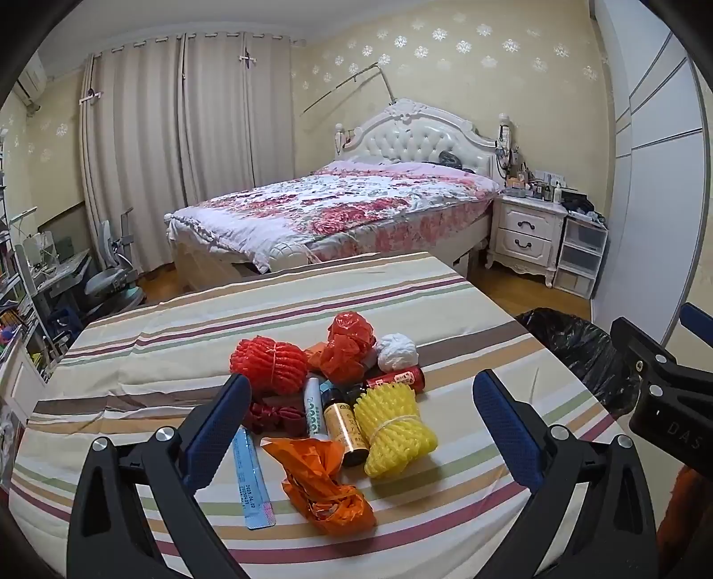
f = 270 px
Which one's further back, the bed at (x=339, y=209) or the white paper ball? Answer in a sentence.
The bed lies farther out.
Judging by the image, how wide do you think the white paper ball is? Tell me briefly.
Around 3.9 cm, I'd say.
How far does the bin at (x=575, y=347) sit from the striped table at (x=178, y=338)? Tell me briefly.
Looks like 68.6 cm.
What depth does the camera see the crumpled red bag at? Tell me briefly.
Roughly 24.0 cm from the viewpoint.
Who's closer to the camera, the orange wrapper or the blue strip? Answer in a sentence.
The orange wrapper is nearer.
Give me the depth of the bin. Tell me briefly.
Estimated at 40.3 cm.
